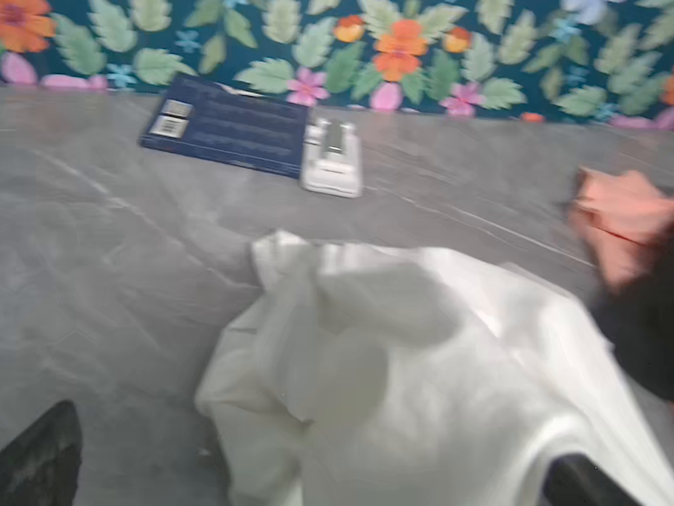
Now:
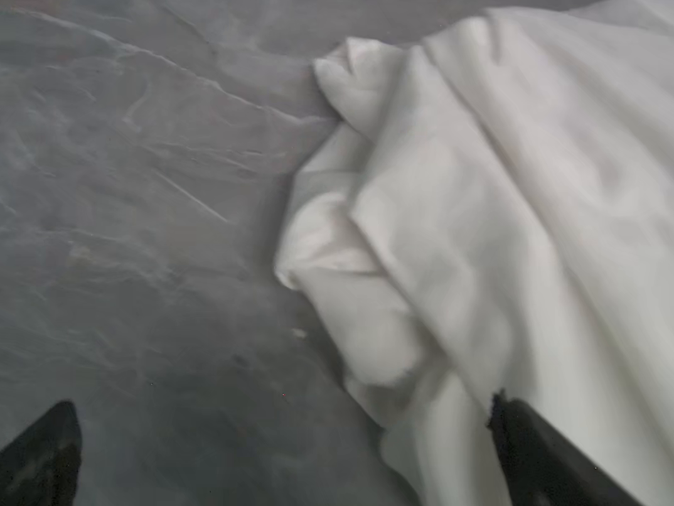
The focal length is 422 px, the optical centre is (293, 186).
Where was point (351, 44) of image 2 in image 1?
[280, 235]
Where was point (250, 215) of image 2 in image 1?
[185, 353]
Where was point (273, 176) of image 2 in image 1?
[207, 325]
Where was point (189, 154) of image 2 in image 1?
[148, 297]
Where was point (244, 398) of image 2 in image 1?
[154, 498]
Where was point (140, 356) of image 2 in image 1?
[81, 455]
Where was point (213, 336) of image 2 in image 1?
[139, 446]
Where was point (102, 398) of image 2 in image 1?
hidden
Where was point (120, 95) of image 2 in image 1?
[104, 239]
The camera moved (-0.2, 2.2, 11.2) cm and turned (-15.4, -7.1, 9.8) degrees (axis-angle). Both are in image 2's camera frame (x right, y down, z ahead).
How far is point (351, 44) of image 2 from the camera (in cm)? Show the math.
In image 1: (280, 235)
Lens distortion: small, but non-square pixels can throw off triangulation
Depth by eye ≈ 27.5 cm
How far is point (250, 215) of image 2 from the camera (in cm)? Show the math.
In image 1: (185, 353)
Lens distortion: small, but non-square pixels can throw off triangulation
Depth by eye ≈ 23.4 cm
